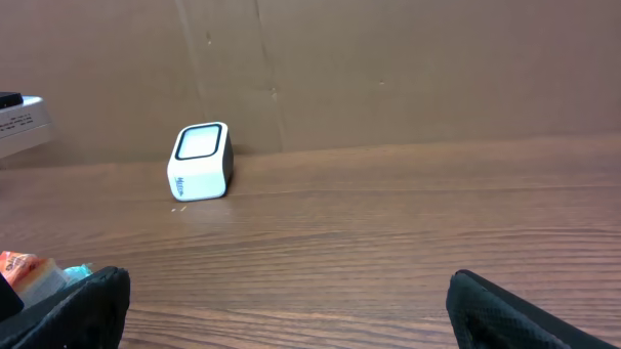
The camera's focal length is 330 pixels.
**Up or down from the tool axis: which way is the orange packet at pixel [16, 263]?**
down

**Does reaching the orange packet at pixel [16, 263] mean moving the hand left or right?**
left

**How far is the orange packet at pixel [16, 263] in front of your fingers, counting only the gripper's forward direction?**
around 0.095 meters

